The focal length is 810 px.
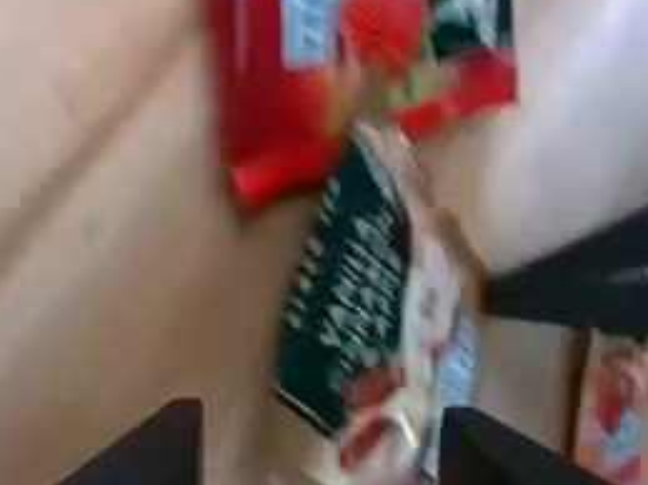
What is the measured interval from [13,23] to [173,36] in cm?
2.3

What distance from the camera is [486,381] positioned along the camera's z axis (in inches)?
7.23

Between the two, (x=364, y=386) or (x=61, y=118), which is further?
(x=364, y=386)

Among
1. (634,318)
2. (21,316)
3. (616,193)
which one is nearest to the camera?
(21,316)

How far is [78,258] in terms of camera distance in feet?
0.327

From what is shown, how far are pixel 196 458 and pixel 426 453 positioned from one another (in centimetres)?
6.7

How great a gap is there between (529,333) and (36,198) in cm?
13.5

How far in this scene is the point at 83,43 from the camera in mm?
97

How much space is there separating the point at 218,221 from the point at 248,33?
2.6 centimetres

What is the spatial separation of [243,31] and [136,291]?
0.123ft

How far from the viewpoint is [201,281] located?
116 millimetres

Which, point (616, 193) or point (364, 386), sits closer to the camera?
point (364, 386)

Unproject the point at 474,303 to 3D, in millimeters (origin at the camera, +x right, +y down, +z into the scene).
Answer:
(31, 13, 171)

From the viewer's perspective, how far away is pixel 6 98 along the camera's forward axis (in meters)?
0.090

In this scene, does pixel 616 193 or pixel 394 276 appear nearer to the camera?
pixel 394 276

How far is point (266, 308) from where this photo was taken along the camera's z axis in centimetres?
12.7

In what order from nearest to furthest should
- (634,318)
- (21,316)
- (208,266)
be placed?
(21,316) → (208,266) → (634,318)

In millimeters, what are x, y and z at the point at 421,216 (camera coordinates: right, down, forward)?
(17, -4, 143)

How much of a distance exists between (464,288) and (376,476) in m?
0.046

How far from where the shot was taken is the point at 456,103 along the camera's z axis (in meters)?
0.152

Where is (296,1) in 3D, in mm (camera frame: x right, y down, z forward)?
(-4, -33, 116)

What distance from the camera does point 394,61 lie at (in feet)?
0.442

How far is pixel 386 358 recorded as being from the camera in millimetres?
135
